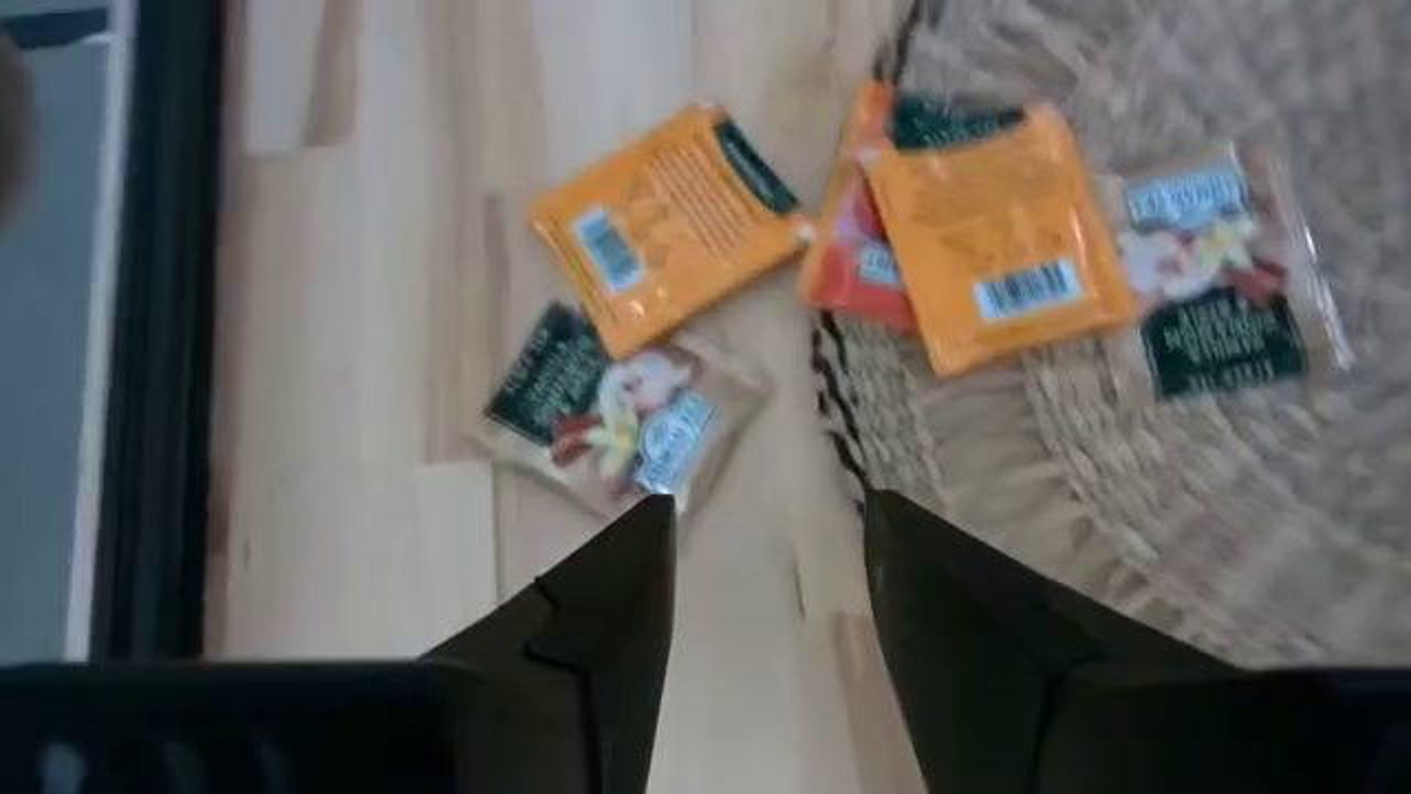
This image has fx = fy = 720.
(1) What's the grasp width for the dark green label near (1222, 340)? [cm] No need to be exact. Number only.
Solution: 3
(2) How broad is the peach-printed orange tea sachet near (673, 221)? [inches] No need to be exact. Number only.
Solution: 3
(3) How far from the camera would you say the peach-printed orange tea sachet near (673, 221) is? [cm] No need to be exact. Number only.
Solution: 23
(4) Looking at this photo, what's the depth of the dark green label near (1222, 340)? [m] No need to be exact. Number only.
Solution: 0.21
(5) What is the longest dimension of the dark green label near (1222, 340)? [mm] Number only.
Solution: 43
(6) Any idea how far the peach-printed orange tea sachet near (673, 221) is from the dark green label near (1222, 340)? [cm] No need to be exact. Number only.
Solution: 17
